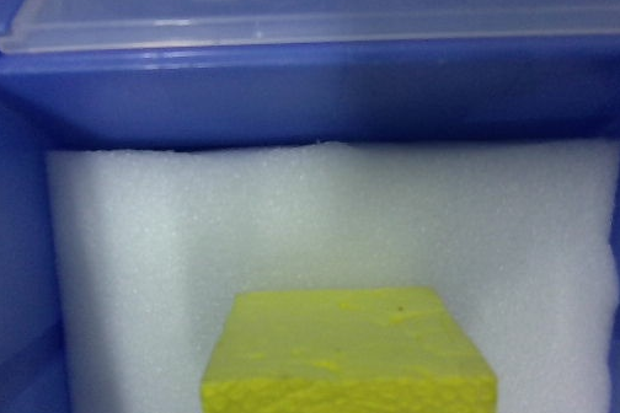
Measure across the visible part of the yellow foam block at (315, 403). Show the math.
Actual span ≈ 5.8 cm
Edge pixels: (202, 403), (496, 403)
Span in the image = 496 − 202 = 294 px
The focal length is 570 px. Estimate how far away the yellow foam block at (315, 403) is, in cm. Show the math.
Distance from the camera = focal length × actual span ÷ span in the image = 570 × 5.8 ÷ 294 = 11.2 cm
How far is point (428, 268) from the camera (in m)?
0.174
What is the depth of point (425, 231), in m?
0.173
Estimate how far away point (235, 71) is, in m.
0.135
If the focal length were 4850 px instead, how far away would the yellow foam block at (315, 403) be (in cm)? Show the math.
Distance from the camera = focal length × actual span ÷ span in the image = 4850 × 5.8 ÷ 294 = 95.7 cm
